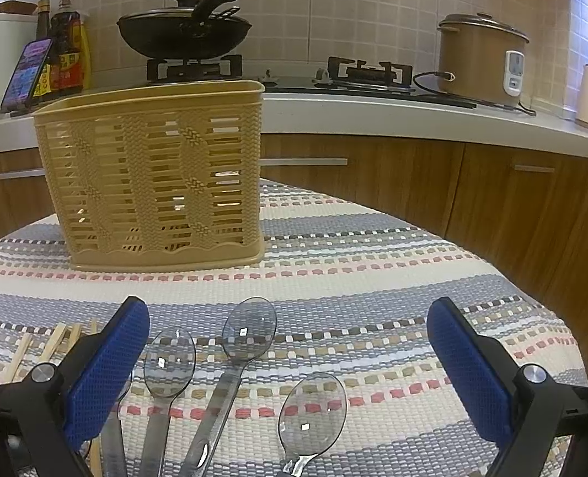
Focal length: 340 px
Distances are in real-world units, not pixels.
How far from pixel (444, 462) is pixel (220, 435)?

12.1 cm.

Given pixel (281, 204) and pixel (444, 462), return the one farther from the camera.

Pixel (281, 204).

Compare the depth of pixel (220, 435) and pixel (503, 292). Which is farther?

Pixel (503, 292).

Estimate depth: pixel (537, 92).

102.3 cm.

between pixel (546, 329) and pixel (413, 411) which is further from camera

Pixel (546, 329).

